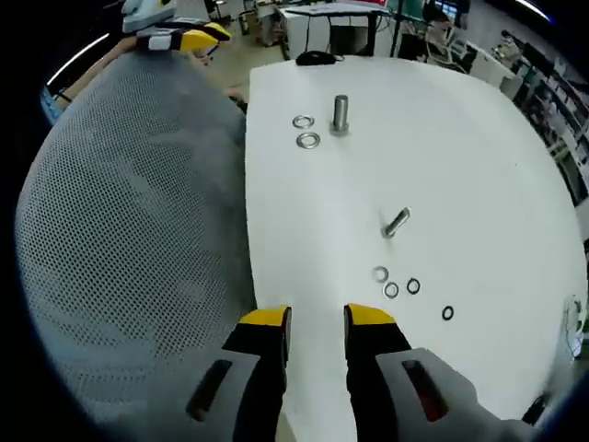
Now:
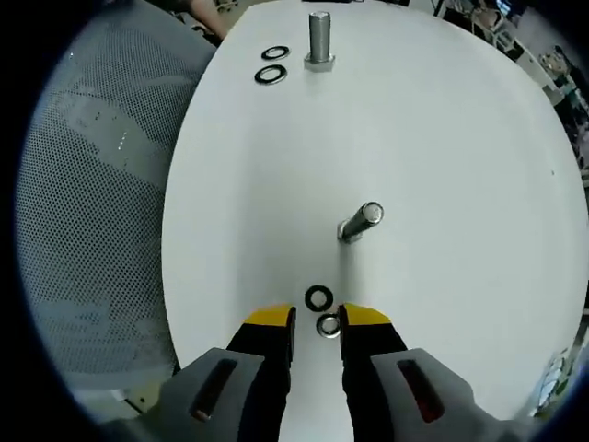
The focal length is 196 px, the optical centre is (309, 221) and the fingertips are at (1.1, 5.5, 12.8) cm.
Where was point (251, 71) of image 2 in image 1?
[291, 137]
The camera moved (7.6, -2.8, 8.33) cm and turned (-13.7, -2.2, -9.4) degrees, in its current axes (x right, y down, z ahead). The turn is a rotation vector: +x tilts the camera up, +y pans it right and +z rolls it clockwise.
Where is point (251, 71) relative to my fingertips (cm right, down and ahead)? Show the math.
Same point in image 1: (291, 137)
Lens distortion: too large to triangulate
Depth by eye ≈ 17.0 cm
Right of the camera ≈ -6.7 cm
Down from the camera ≈ -17.5 cm
Offset = (right, down, depth) - fingertips = (-6.7, -17.5, 17.0) - (1.1, 5.5, 12.8) = (-7.8, -23.0, 4.2) cm
Would the fingertips close on that exact spot? no
